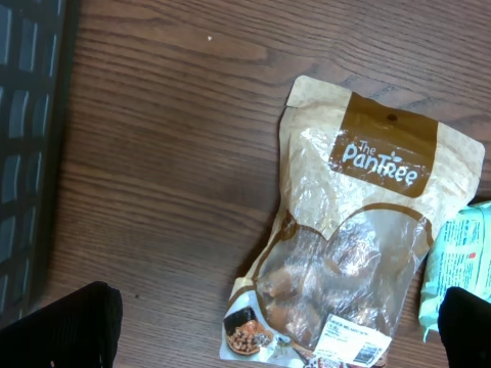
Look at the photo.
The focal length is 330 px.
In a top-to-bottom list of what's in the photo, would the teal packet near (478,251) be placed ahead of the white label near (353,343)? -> yes
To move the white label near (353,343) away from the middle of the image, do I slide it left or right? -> right
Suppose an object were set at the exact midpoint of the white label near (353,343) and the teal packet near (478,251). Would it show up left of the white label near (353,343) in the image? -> no
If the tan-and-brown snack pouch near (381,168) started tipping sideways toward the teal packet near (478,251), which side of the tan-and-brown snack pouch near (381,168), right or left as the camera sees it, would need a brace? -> right
